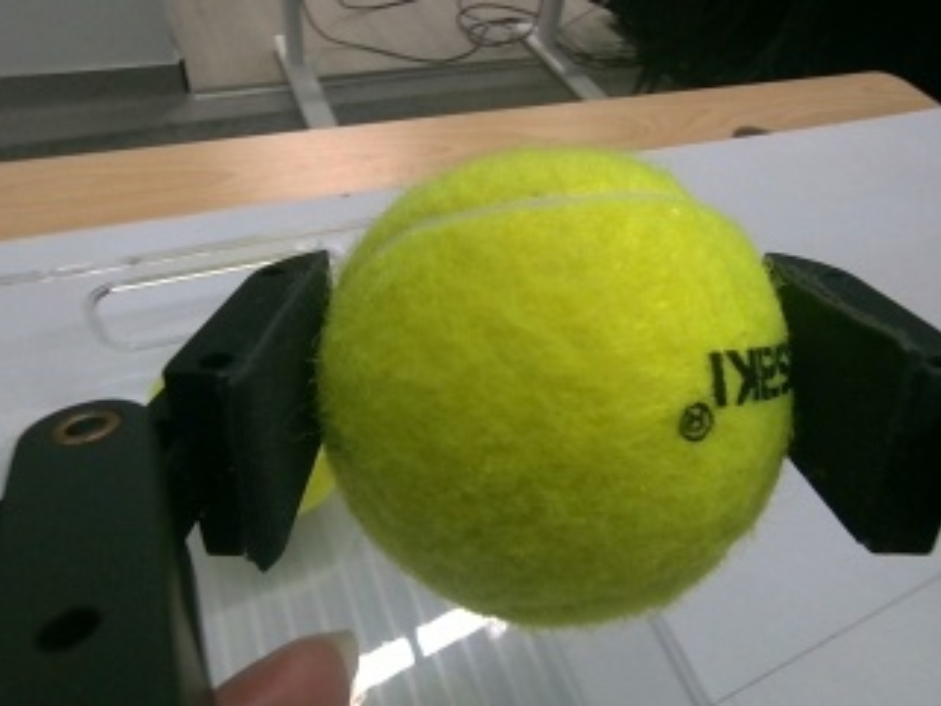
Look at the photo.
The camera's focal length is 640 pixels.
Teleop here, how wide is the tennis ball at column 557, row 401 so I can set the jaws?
6.5 centimeters
